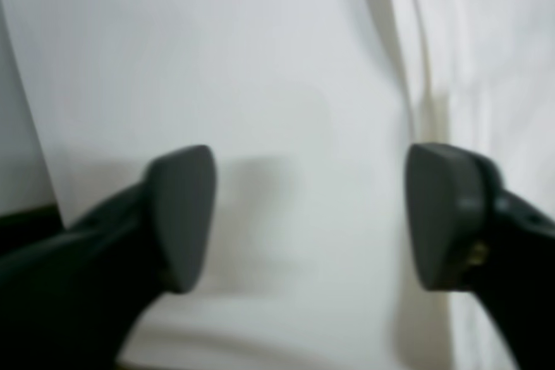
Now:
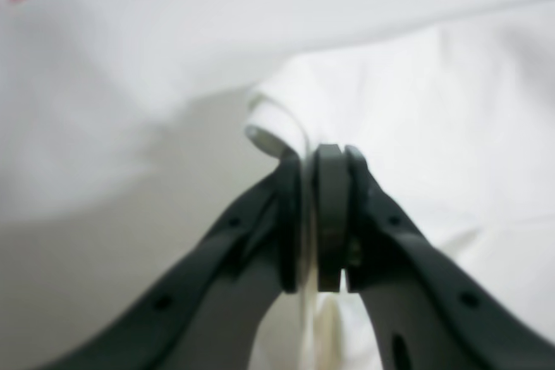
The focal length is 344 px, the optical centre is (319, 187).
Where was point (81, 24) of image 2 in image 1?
out of view
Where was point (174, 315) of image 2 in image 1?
on the gripper
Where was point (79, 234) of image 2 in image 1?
[199, 32]
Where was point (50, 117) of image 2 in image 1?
out of view
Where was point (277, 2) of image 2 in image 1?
out of view
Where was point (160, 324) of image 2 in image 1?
on the gripper
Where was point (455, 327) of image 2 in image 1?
on the gripper
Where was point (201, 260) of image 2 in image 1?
on the gripper
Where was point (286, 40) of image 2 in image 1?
out of view
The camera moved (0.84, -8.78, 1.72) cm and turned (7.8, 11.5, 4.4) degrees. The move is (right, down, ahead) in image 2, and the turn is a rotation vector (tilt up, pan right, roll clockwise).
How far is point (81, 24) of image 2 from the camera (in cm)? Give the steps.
In image 1: out of view, so can't triangulate
Depth by eye ≈ 17.8 cm
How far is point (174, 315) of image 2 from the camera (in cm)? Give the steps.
In image 1: it moves with the camera, so can't triangulate
Depth by eye ≈ 5.9 cm
